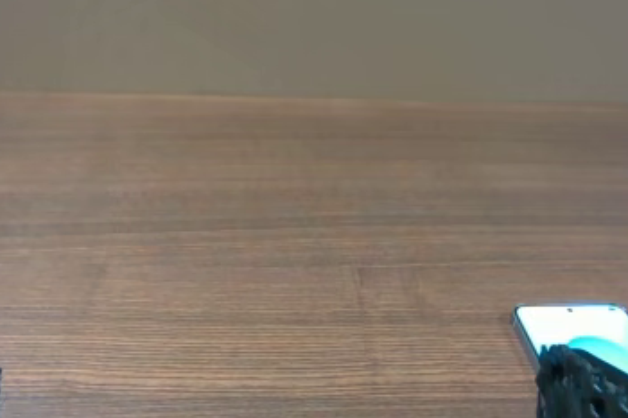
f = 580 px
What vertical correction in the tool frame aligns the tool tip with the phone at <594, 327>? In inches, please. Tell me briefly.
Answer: Move 6 inches down.
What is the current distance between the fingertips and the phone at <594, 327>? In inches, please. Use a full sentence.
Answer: From the end effector fingertips to the phone at <594, 327> it is 12 inches.
